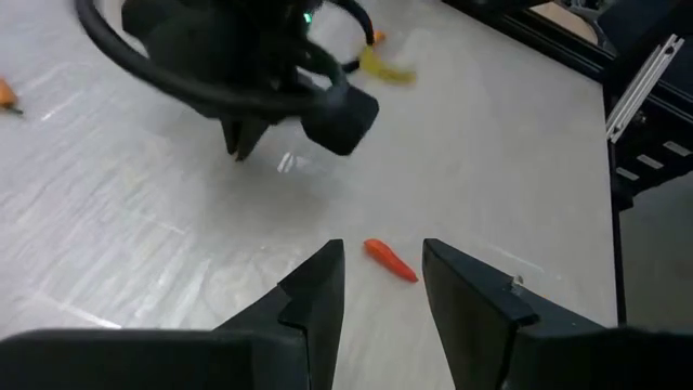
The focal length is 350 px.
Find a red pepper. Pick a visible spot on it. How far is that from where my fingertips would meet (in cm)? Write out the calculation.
Where the fingertips would meet: at (381, 260), depth ≈ 11.0 cm
Red pepper: at (376, 247), depth ≈ 30.6 cm
Forward = object depth − fingertip depth = 30.6 − 11.0 = 19.6 cm
Right of the fingertips ≈ 1.3 cm
Down from the fingertips ≈ 2.3 cm
Straight-line distance = √(forward² + right² + down²) = √(19.6² + 1.3² + 2.3²) = 19.8 cm
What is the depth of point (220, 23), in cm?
19.5
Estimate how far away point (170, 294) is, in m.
0.26
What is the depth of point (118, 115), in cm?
30.4
